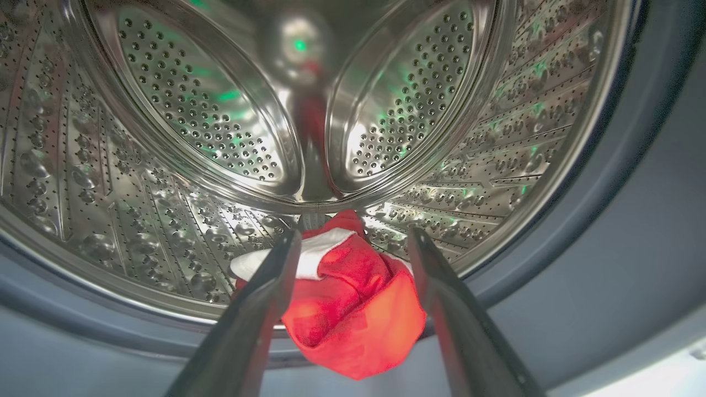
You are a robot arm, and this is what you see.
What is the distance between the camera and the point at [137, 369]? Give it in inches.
6.4in
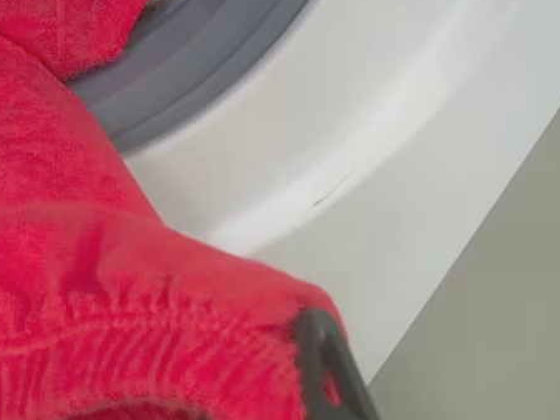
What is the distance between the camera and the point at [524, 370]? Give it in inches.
26.0in
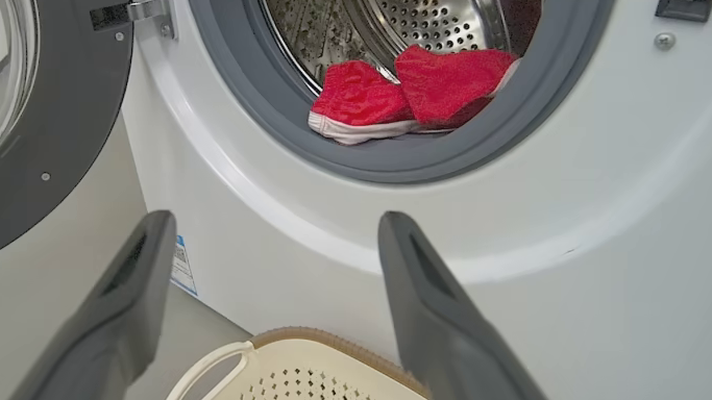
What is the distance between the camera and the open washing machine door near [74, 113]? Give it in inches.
16.4in
